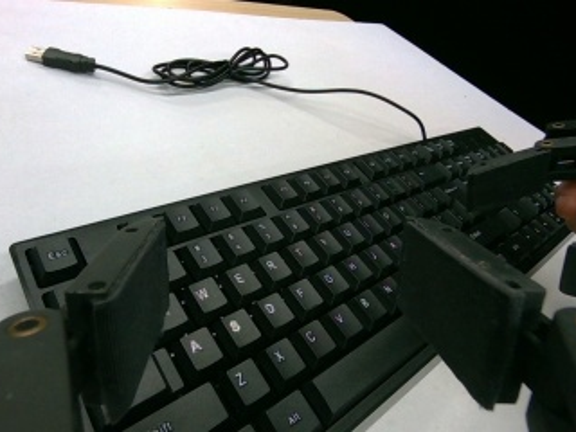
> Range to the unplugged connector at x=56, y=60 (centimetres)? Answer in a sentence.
Judging by eye, the unplugged connector at x=56, y=60 is 26.3 cm from the camera.
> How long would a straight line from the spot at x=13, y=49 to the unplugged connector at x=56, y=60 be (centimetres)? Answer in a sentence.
The distance from the spot at x=13, y=49 to the unplugged connector at x=56, y=60 is 3.5 cm.
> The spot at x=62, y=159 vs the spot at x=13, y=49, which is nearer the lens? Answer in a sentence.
The spot at x=62, y=159 and the spot at x=13, y=49 differ in depth, and the closer of them is the spot at x=62, y=159.
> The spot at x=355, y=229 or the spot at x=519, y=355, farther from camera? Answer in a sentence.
Of the spot at x=355, y=229 and the spot at x=519, y=355, the more distant from the viewpoint is the spot at x=355, y=229.
